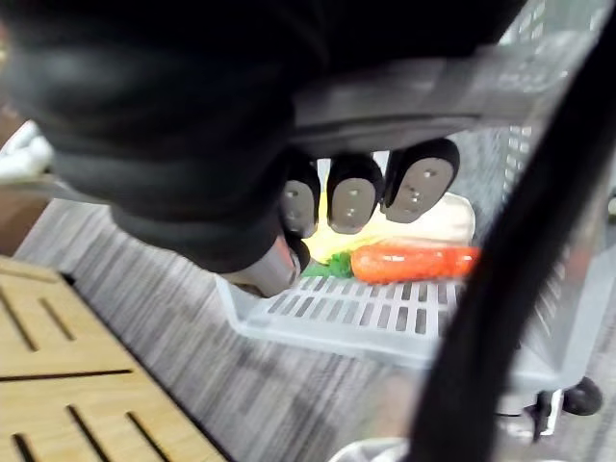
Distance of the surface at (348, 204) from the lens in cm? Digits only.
10.1
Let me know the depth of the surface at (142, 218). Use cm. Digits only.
6.5
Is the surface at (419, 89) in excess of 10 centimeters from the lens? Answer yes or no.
No
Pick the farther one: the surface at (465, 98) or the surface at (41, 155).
surface at (41, 155)
